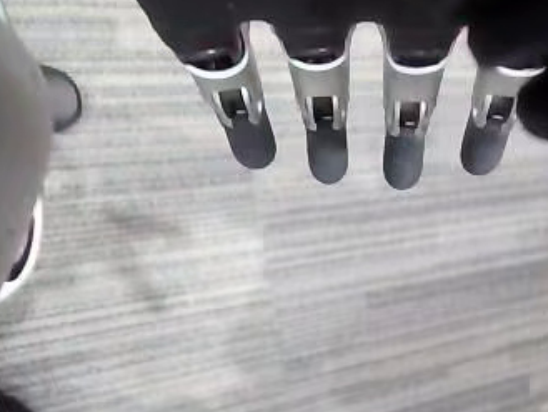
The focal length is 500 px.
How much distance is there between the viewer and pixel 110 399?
1.940 feet

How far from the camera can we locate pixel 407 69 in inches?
5.15

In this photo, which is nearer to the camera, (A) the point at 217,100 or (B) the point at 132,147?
(A) the point at 217,100

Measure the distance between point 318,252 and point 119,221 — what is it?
0.22 meters

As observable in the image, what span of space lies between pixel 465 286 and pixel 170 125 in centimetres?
41.8

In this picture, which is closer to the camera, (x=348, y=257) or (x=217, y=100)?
(x=217, y=100)

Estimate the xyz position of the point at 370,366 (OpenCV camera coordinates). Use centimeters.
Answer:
(12.4, 20.9, 63.7)

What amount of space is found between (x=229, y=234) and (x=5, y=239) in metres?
0.44

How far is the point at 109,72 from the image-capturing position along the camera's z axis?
1.960 feet

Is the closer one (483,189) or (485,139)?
(485,139)

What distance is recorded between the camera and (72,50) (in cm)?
59.2

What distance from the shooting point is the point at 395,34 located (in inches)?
4.19

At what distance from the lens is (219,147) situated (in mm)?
615

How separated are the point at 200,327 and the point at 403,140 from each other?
19.38 inches

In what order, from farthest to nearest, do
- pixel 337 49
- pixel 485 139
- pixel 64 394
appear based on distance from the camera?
pixel 64 394 → pixel 485 139 → pixel 337 49

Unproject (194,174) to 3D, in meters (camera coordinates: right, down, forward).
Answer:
(-0.084, -0.032, 0.611)

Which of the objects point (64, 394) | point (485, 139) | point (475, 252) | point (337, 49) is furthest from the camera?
point (475, 252)

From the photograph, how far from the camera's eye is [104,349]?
59.1 cm

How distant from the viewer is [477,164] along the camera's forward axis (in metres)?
0.17

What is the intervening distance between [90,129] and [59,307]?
188 millimetres

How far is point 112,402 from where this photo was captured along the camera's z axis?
59.1cm

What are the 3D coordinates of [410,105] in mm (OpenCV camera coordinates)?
(39, -29, 148)

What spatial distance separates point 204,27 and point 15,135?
0.10 metres
